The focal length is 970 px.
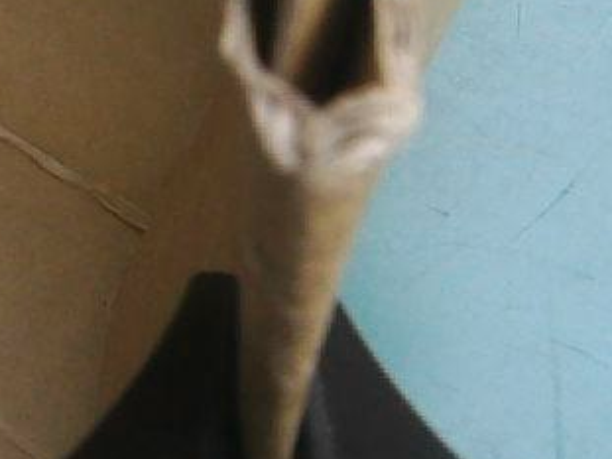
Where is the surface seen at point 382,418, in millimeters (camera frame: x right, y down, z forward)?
(7, 16, 90)

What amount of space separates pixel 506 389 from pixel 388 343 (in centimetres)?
3.6

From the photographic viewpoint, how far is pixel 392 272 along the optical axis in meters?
0.30

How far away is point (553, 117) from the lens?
301 millimetres

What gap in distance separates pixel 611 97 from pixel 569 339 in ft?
0.24

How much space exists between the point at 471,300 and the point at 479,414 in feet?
0.11

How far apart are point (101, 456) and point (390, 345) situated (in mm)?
220

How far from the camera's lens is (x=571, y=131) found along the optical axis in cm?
30.1

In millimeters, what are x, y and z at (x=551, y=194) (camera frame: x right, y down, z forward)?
(74, -11, 300)

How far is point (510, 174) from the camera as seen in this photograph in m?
0.30

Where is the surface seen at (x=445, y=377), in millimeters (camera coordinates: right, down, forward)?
(41, 42, 297)

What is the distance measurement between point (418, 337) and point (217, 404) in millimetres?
211

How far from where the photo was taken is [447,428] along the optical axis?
0.976 feet

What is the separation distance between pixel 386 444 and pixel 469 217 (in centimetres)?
21.8

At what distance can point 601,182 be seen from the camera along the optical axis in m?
0.30

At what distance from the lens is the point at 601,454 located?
0.30 m

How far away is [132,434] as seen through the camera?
85 millimetres

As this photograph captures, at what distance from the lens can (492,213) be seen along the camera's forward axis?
0.982ft
